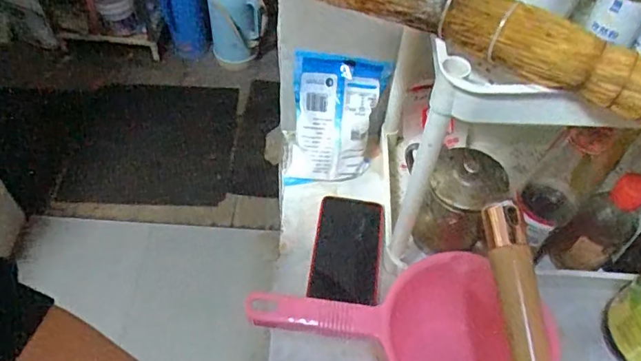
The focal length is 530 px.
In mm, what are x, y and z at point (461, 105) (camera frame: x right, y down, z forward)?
(100, -53, 375)

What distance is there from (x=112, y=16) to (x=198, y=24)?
0.28 metres

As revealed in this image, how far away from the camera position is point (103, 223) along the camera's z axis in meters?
1.44

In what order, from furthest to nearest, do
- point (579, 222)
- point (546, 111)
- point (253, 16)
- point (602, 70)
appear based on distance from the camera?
point (253, 16)
point (579, 222)
point (546, 111)
point (602, 70)

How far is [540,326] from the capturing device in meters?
0.41

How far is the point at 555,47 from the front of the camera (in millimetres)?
330

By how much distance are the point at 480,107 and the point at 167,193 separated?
4.639 feet

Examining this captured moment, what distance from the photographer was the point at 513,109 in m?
0.38

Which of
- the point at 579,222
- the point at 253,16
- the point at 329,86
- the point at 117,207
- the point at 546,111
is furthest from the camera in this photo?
the point at 253,16

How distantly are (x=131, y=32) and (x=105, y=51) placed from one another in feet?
0.42

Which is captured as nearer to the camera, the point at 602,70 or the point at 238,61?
the point at 602,70

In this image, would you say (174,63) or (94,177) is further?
(174,63)

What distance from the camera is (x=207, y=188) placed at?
1.66 m

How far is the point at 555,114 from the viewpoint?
377mm

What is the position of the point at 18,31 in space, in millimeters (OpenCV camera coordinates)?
(-1060, -524, 1849)

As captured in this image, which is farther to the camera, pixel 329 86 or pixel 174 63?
pixel 174 63

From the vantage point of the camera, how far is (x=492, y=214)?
0.44m

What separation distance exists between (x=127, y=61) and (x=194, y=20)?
1.072 feet

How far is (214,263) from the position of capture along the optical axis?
1.45 m

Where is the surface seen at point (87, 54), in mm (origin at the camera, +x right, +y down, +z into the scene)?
(-822, -446, 1856)

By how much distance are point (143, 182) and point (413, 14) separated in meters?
1.43

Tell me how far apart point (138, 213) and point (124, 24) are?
2.338ft

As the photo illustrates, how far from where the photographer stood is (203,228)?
146.4 cm
